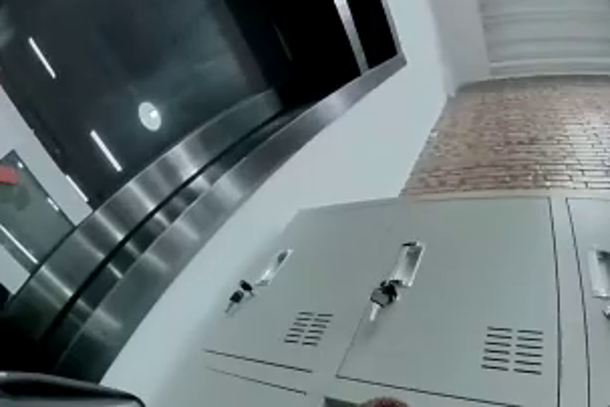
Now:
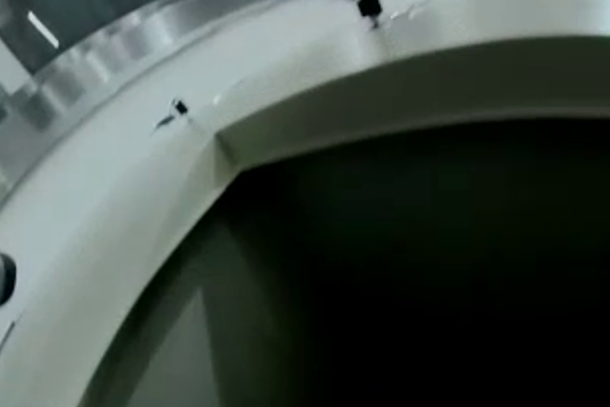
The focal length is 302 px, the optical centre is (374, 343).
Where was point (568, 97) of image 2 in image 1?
out of view
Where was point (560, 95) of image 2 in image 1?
out of view
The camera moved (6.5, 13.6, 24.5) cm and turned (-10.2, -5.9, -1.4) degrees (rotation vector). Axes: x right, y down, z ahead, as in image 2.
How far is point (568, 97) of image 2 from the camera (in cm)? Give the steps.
In image 1: out of view, so can't triangulate
Depth ≈ 7.5 cm
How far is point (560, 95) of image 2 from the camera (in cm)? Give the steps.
In image 1: out of view, so can't triangulate
Depth ≈ 7.6 cm
